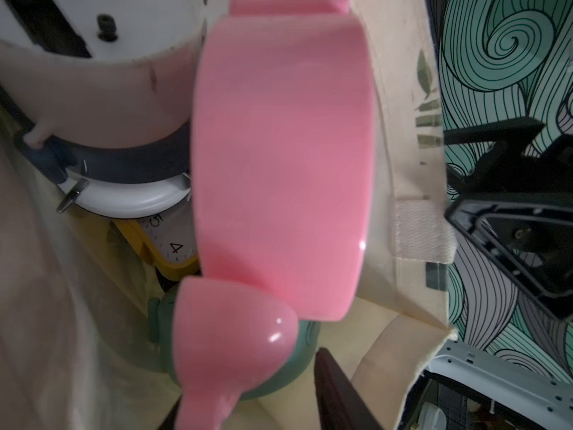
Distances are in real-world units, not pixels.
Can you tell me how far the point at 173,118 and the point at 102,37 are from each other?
0.034 metres

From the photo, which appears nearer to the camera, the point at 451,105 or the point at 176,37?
the point at 176,37

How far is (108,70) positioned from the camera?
0.258 feet

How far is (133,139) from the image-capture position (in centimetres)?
10.5

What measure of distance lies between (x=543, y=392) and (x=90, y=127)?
56.6 centimetres

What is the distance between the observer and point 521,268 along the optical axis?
0.446 ft

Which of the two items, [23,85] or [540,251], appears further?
[540,251]

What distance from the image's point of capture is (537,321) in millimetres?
607

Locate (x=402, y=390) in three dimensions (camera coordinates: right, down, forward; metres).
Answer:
(0.064, 0.092, 0.138)

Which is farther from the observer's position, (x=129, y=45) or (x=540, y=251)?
(x=540, y=251)

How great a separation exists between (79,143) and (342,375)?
0.135 m

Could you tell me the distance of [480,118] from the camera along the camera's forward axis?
0.633 m

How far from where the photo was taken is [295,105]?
0.059 meters

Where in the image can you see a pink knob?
(234, 328)

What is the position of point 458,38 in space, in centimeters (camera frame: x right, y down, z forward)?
(42.1, -40.8, 63.8)

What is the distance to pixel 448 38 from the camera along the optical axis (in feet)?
2.138

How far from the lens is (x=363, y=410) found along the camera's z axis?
0.210 ft

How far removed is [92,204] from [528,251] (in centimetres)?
25.2
